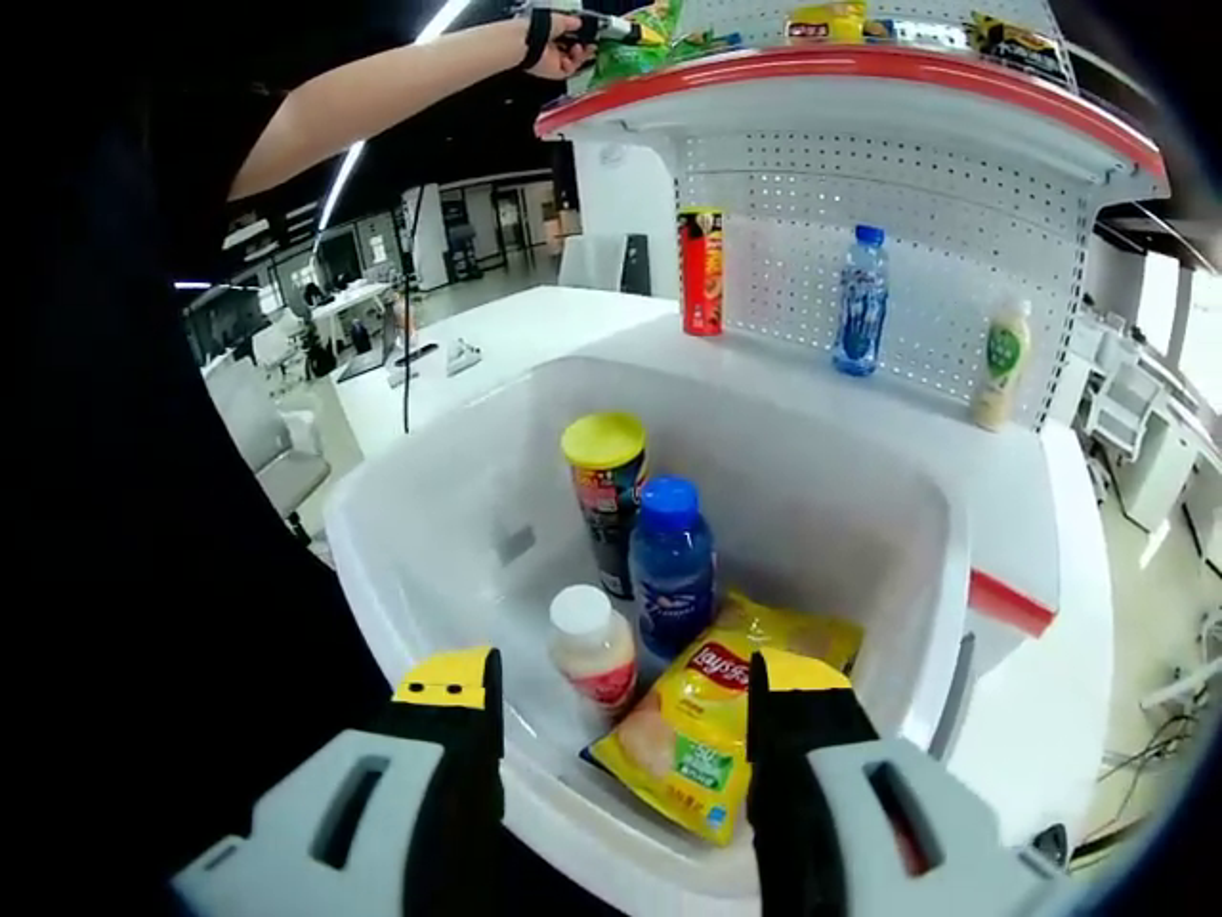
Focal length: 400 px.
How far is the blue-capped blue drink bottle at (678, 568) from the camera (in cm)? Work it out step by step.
Physical span ≈ 6.3 cm
Edges: (631, 568), (715, 568)
Span in the image = 715 − 631 = 84 px
Depth = focal length × physical span ÷ span in the image = 400 × 6.3 ÷ 84 = 30.0 cm
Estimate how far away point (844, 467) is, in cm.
27.0
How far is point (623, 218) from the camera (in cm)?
290.7
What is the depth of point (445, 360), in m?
1.164
